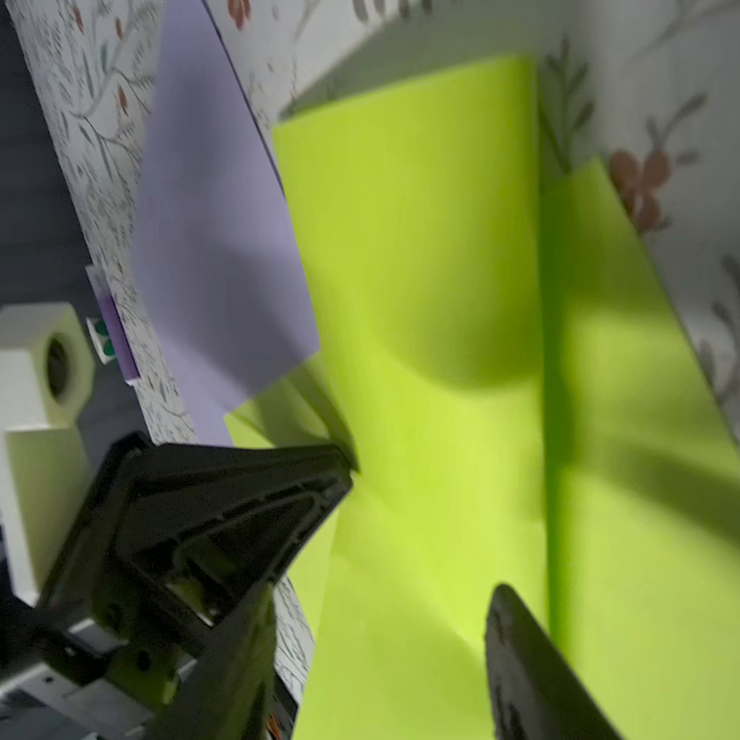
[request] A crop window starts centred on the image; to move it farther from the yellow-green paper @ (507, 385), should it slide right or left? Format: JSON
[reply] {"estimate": "left"}
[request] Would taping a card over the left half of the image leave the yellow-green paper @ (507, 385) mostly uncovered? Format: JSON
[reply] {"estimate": "yes"}
